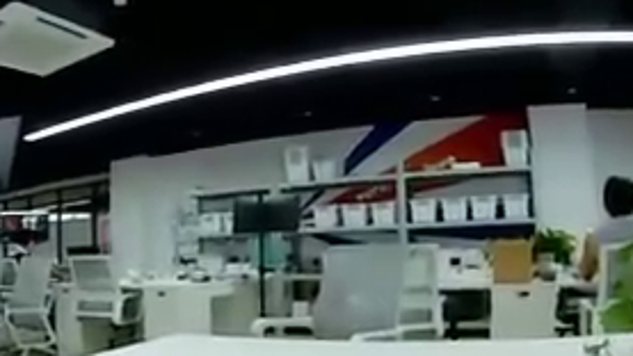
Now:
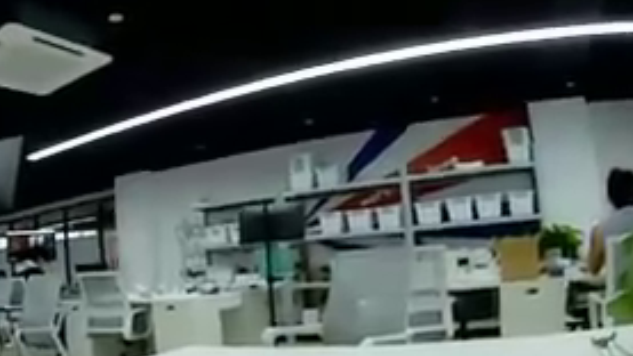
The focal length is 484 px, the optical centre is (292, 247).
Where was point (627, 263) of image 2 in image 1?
[622, 272]
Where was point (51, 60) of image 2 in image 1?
[53, 41]
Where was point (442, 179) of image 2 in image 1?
[438, 178]
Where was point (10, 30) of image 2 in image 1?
[13, 9]
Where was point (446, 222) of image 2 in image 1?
[440, 221]
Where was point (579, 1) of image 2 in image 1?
[585, 8]
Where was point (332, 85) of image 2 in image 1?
[332, 79]
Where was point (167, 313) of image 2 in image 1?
[158, 299]
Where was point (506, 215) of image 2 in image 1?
[500, 217]
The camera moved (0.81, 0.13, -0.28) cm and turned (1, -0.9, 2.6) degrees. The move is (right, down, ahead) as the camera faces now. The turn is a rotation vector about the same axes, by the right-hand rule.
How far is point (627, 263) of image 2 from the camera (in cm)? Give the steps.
Same point in image 1: (622, 272)
Lens distortion: too large to triangulate
Depth ~ 57.4 cm
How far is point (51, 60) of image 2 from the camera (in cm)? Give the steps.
Same point in image 1: (53, 41)
Lens distortion: too large to triangulate
Depth ~ 291.6 cm
